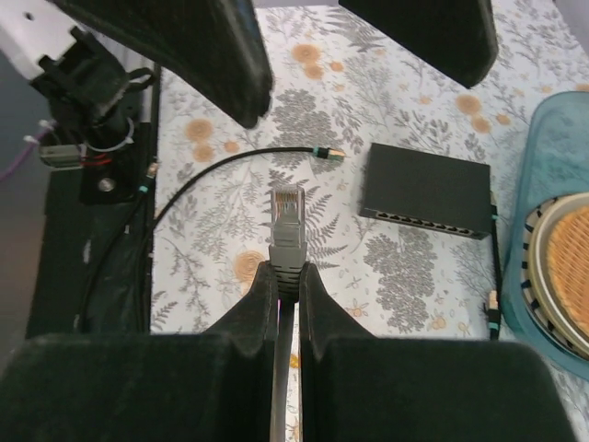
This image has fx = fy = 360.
Looking through the camera, how would the plug @ (287, 216) have to move, left/right, up/down and forward/back, to end up at the switch @ (425, 191)? Answer: 16.7 centimeters right, then 4.0 centimeters up, then 31.9 centimeters forward
Going by the picture alone, is the plug up or down from the teal tray @ (552, 138)? One word. Answer: Down
From the camera's view, does the plug sit to the right or to the left of the teal tray @ (552, 138)? Answer: Left
If the robot picked up the plug and carried it to the teal tray @ (552, 138), would that object end up farther from the camera or closer to it than where it started? Answer: Farther
